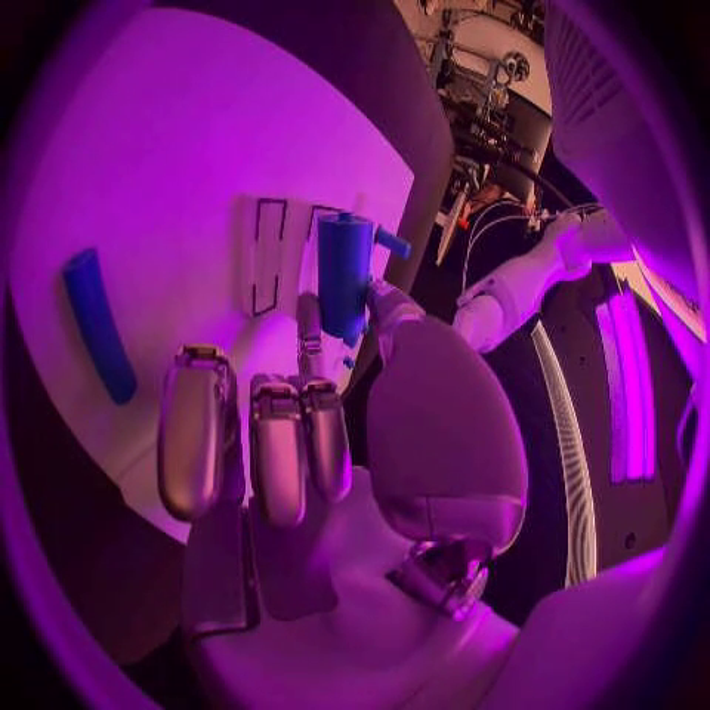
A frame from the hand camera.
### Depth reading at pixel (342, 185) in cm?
Pixel (342, 185) sits about 14.3 cm away.

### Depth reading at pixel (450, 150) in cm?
Pixel (450, 150) sits about 37.3 cm away.

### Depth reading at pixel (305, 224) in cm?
Pixel (305, 224) sits about 13.1 cm away.

